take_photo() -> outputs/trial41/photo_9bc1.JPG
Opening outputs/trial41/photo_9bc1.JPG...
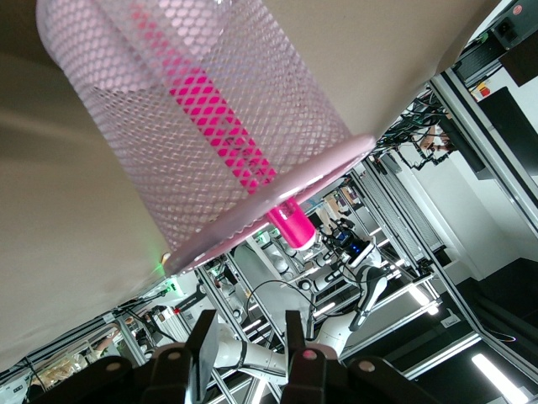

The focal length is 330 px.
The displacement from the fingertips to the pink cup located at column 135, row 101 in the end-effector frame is 31 millimeters left, 99 millimeters up and 58 millimeters back.
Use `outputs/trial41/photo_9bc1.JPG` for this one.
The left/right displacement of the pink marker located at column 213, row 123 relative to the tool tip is 7 millimeters left.
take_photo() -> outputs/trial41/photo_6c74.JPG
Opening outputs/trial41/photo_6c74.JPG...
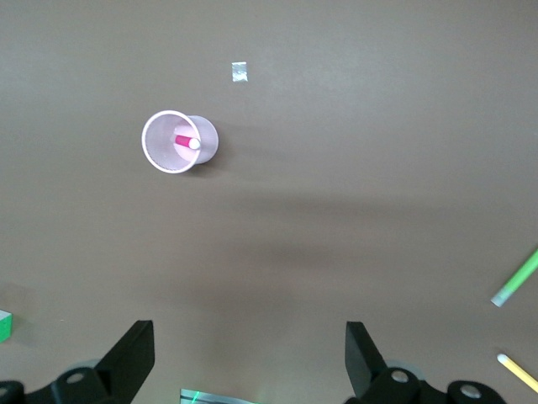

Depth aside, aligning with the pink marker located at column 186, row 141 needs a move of 134 millimeters left and 135 millimeters up.
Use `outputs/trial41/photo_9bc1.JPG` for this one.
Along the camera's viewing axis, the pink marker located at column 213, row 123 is 97 millimeters out.
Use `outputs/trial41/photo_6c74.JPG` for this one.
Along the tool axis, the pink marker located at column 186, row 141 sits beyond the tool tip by 396 millimeters.
